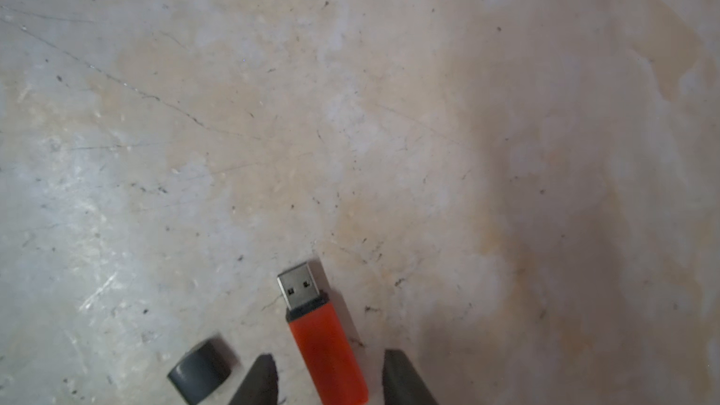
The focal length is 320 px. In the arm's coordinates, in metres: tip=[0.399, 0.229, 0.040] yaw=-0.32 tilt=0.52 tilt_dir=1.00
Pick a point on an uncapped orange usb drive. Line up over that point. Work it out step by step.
Uncapped orange usb drive: pixel (329, 374)
Where the gripper would land: (321, 351)
Gap right in the image ~ 0.003 m
Gap up in the image ~ -0.008 m
Image right, in the arm's axes = (cos(yaw), sin(yaw)) = (cos(-0.32), sin(-0.32)) = (0.949, -0.315)
Image up, in the arm's axes = (-sin(yaw), cos(yaw)) = (0.315, 0.949)
Move = gap right * image right + gap up * image up = 0.003 * (0.949, -0.315) + (-0.008) * (0.315, 0.949) = (0.000, -0.009) m
Target = tip + move = (0.399, 0.229) + (0.000, -0.009) = (0.399, 0.220) m
Distance to move = sqrt(0.000**2 + (-0.009)**2) = 0.009 m
Already lined up (within 0.02 m)? 0.009 < 0.02, so yes
